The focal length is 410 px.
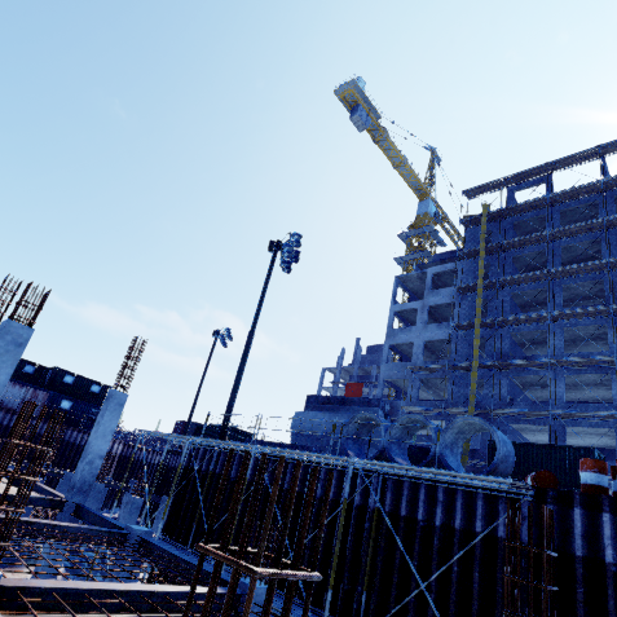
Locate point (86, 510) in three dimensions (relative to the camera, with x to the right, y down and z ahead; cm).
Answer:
(-764, 695, 1374)

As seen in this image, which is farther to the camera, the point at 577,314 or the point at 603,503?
the point at 577,314

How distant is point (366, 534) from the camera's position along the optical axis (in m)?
11.4

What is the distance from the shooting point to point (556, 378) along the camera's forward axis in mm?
32388

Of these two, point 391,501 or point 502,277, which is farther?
point 502,277

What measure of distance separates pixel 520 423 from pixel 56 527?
106 feet

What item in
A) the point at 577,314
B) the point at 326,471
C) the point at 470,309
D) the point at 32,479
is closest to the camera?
the point at 32,479

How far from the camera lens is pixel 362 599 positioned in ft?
34.4

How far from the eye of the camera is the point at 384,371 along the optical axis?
43010mm

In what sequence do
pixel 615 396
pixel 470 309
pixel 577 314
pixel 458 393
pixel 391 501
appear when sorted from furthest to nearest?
pixel 470 309, pixel 458 393, pixel 577 314, pixel 615 396, pixel 391 501

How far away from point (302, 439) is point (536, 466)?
1656cm

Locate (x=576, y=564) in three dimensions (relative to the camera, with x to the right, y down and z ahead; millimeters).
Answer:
(5419, 5212, 8350)

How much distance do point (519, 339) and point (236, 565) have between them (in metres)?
41.2

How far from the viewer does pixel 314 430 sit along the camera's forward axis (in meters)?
18.6

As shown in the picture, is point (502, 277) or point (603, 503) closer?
point (603, 503)

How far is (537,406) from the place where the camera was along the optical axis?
106 ft

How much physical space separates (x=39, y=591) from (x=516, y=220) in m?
45.0

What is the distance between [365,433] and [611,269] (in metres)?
29.4

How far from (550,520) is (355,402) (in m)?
13.5

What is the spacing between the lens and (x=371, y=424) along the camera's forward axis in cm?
1468

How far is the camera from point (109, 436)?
51.0ft

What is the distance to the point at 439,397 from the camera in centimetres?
4575

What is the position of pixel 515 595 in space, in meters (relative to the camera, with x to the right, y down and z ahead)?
(2.83, 3.95, 5.61)
